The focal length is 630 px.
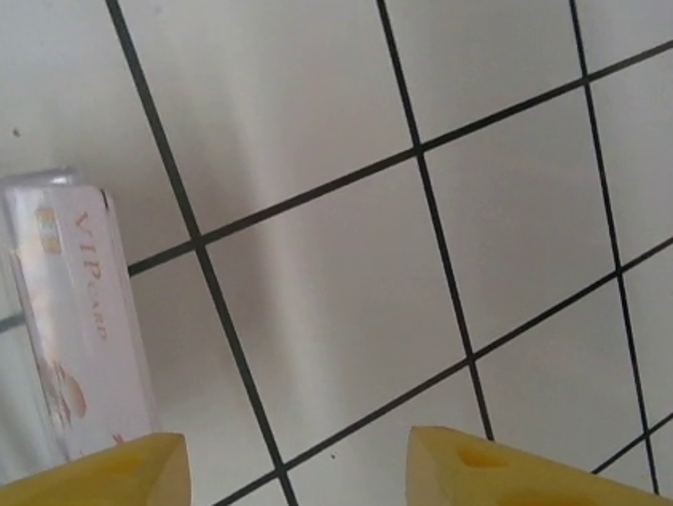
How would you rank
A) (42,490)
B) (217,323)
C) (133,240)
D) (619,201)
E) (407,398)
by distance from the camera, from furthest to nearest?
(619,201), (407,398), (217,323), (133,240), (42,490)

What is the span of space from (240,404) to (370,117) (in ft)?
0.403

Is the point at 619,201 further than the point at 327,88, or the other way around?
the point at 619,201

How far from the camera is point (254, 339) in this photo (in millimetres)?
240

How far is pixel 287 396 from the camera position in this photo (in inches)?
9.88

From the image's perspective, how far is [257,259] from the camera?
0.235 m

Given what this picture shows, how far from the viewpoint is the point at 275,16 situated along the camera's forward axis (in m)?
0.224

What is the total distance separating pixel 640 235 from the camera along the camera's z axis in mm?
339

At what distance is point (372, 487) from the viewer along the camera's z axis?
0.279 m

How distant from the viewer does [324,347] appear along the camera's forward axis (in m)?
0.256

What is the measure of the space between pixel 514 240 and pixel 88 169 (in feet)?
0.624

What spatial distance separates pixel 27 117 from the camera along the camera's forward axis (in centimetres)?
18.9

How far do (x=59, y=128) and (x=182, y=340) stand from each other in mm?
85

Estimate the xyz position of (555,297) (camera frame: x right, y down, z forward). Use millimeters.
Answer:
(106, 21, 316)

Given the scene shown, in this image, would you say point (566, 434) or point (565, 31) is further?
point (566, 434)

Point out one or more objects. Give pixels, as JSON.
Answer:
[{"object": "pale card", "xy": [75, 304]}]

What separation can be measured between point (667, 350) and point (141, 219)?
0.982ft

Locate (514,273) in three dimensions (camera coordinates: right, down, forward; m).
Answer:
(0.082, 0.009, 0.300)
